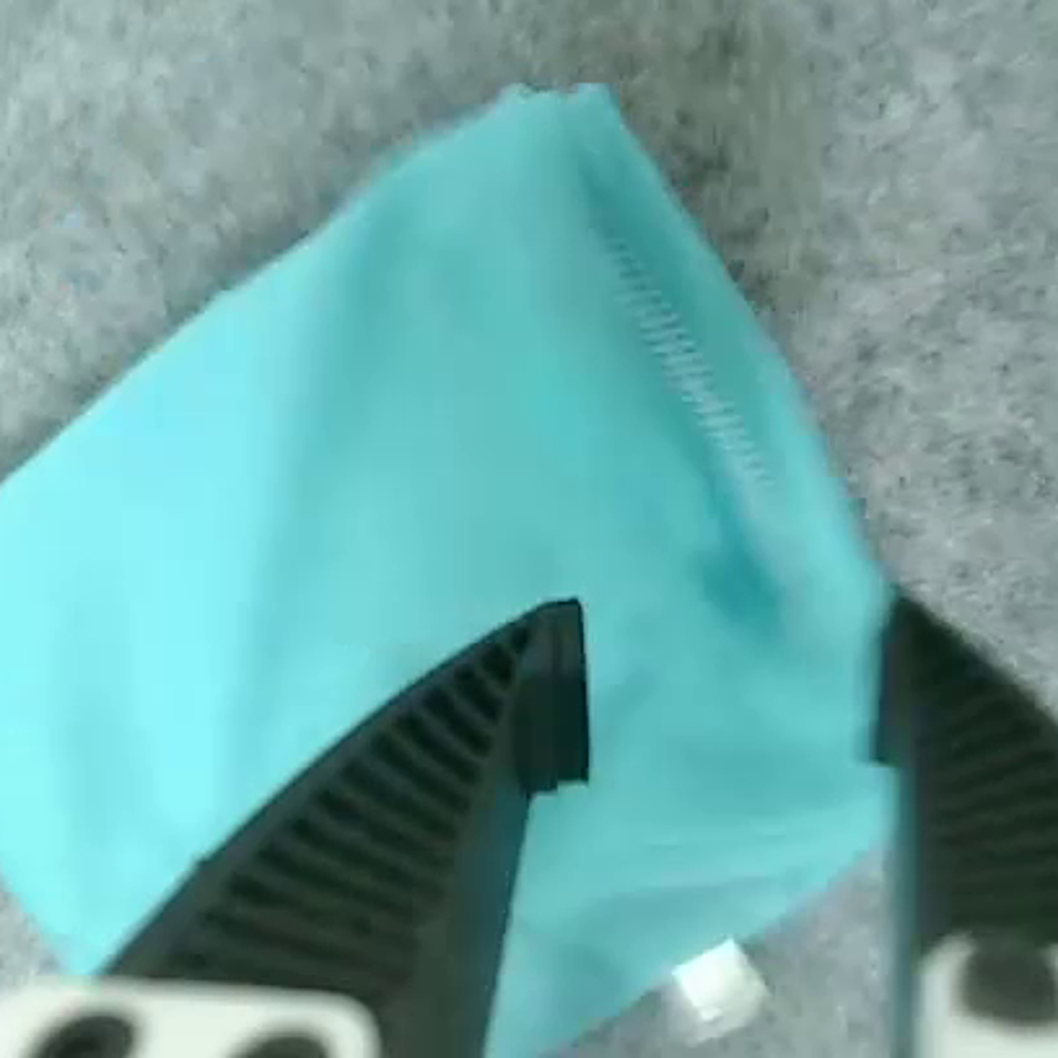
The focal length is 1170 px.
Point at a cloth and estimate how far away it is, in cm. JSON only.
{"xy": [501, 395], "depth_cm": 21.2}
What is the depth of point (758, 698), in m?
0.21
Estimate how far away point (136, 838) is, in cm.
22.2
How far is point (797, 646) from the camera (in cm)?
20.8
